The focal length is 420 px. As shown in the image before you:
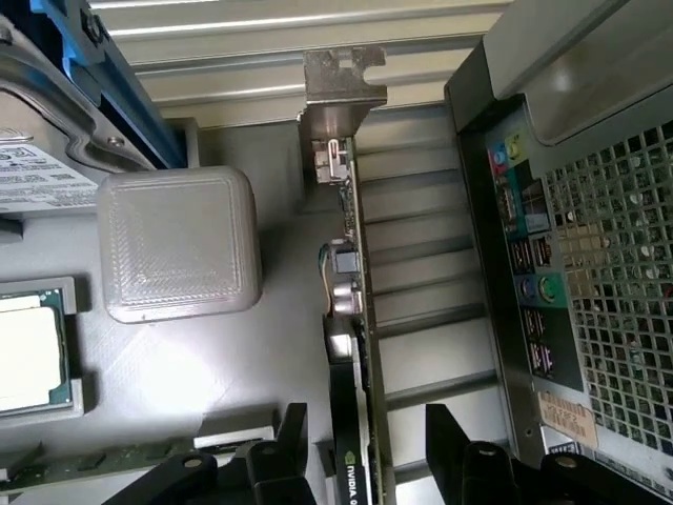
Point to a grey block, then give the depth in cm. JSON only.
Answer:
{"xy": [179, 244], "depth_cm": 7.8}

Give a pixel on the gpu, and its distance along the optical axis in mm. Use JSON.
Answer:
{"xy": [352, 315], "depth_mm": 147}

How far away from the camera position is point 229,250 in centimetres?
7.8

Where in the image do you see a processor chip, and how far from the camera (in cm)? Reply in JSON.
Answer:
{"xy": [33, 363], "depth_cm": 18.4}

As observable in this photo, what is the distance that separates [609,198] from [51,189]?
0.208m

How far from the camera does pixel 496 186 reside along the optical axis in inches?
8.62

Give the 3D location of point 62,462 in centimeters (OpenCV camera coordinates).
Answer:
(-12.6, 9.5, 18.9)

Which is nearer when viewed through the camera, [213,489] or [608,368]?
[213,489]

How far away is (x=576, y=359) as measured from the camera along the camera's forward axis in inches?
7.17

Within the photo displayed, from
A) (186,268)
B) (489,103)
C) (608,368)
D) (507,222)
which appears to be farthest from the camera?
(507,222)

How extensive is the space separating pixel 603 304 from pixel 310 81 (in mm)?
144

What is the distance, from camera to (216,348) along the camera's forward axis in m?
0.209

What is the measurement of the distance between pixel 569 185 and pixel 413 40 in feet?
0.435

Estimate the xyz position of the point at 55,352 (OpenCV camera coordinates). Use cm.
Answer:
(-12.7, 4.3, 18.6)

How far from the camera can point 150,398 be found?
0.664 feet

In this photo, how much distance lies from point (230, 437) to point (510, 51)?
20.4 centimetres

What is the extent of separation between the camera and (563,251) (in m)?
0.179

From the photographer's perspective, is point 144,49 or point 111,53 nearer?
point 111,53

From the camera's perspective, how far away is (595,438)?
0.177 m

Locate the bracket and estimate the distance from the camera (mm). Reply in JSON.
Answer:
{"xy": [342, 92], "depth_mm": 95}

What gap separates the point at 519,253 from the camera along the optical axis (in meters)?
0.210
